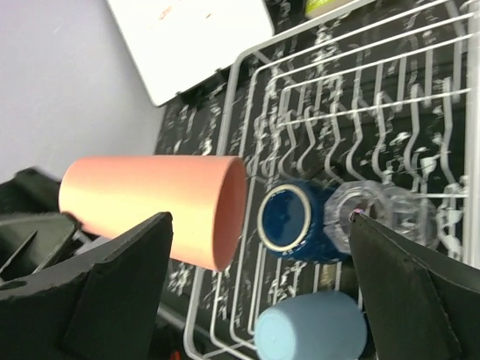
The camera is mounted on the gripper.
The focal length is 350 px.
- An arrow in the image starts at the dark blue cup at pixel 290,210 and ends at the salmon-pink cup at pixel 111,193. Ignoring vertical movement, which way does it point, left or right?
- Left.
- In a swap of the dark blue cup at pixel 290,210 and the salmon-pink cup at pixel 111,193, is the salmon-pink cup at pixel 111,193's trip across the image toward the left or right?
- Right.
